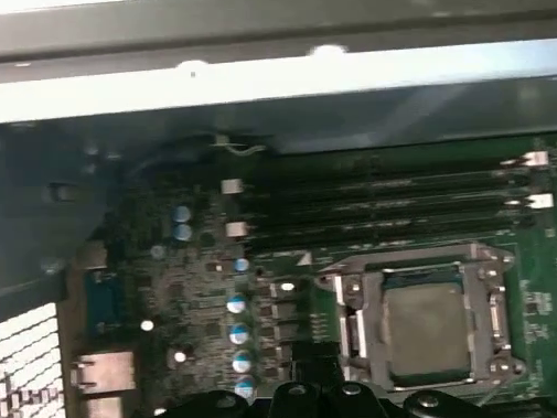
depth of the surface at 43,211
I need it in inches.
5.2 in.
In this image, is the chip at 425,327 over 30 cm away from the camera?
No.
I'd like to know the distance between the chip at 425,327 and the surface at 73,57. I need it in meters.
About 0.196 m, straight-line.
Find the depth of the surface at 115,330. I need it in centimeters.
Around 21.3 cm.
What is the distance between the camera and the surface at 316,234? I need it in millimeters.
Maybe 221 mm.
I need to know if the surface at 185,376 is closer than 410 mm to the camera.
Yes.
